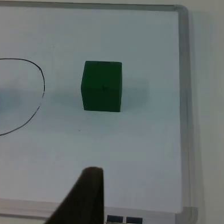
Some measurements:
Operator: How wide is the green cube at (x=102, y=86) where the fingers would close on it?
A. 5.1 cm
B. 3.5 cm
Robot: A. 5.1 cm
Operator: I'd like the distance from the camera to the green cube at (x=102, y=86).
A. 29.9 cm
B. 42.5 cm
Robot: B. 42.5 cm
